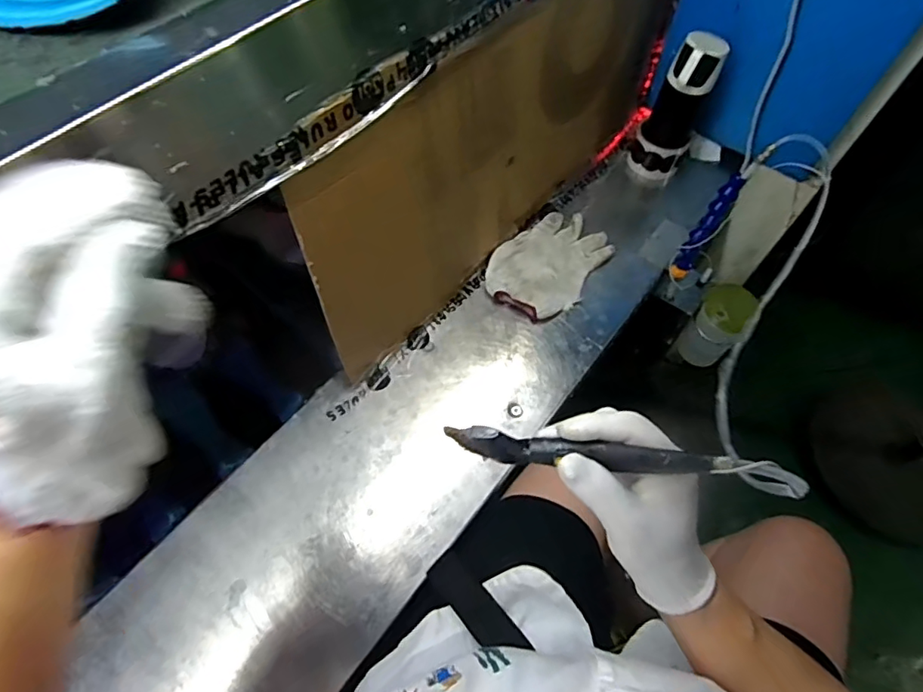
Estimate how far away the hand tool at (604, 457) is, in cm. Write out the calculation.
Edge pixels: (453, 439), (806, 483)
Actual size across the line of sight ≈ 20.1 cm
Size in the image = √((806 - 453)² + (483 - 439)²) = 356 px
Focal length ≈ 540 px
Depth = focal length × actual size / size in the image = 540 × 20.1 / 356 = 30.5 cm
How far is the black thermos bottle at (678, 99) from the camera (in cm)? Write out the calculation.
Edge pixels: (715, 35), (641, 184)
Actual size across the line of sight ≈ 24.8 cm
Size in the image = √((715 - 641)² + (184 - 35)²) = 166 px
Depth = focal length × actual size / size in the image = 540 × 24.8 / 166 = 80.7 cm
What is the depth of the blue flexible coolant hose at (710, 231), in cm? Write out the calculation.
Edge pixels: (742, 175), (672, 279)
Actual size across the line of sight ≈ 16.5 cm
Size in the image = √((742 - 672)² + (279 - 175)²) = 125 px
Depth = focal length × actual size / size in the image = 540 × 16.5 / 125 = 71.3 cm
